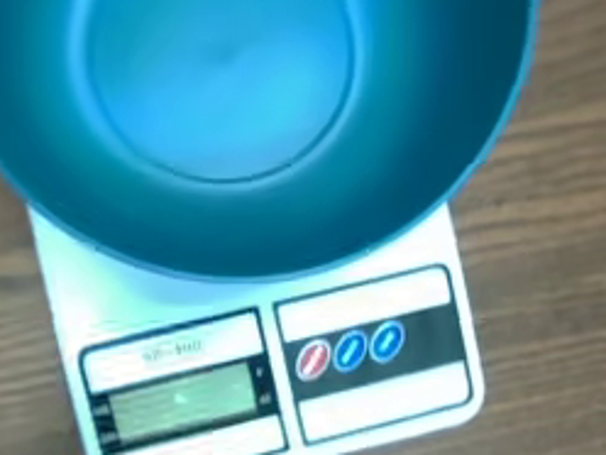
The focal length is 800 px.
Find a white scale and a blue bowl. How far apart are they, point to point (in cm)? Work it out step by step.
White scale: at (238, 380), depth: about 29.6 cm
Blue bowl: at (238, 20), depth: about 28.3 cm
Difference in the image plane: about 13.0 cm
Depth difference = 29.6 - 28.3 = 1.3 cm
Total distance = sqrt(difference in the image plane^2 + depth difference^2) = sqrt(13.0^2 + 1.3^2) = 13.1 cm
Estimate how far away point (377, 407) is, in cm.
30.2
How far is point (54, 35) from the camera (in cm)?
26.9
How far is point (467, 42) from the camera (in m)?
0.245
